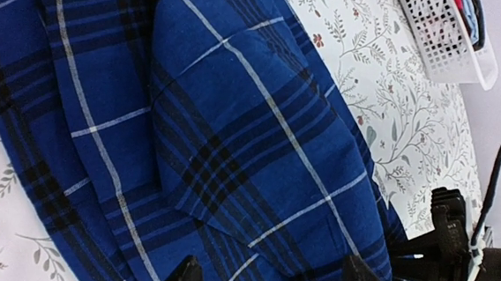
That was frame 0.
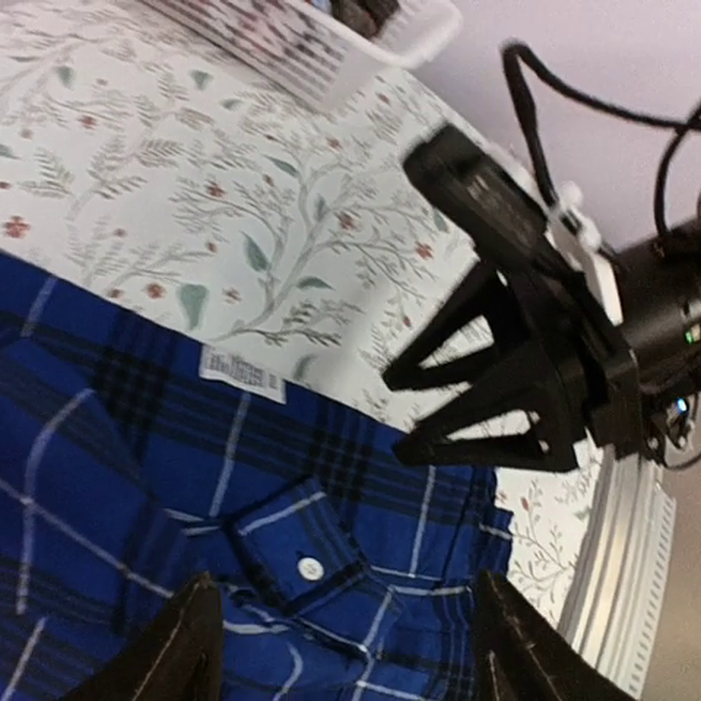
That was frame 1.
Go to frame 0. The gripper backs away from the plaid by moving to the right.
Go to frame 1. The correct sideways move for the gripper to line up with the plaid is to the left.
